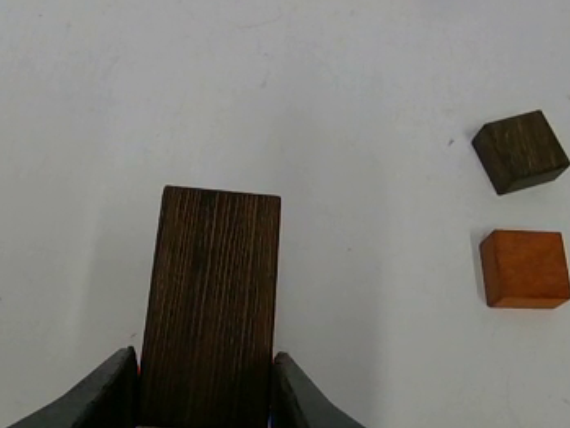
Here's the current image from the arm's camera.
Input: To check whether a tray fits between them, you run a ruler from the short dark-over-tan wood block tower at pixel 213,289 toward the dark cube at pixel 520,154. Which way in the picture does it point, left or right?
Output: right
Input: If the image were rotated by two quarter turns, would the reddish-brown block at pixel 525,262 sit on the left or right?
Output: left
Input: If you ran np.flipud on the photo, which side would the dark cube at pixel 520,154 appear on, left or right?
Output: right
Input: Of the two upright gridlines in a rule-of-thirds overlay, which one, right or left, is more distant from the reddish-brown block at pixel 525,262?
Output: left
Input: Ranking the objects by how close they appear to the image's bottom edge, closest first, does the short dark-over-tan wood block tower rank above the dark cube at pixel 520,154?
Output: yes
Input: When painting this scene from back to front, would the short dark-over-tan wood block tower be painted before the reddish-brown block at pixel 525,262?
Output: no
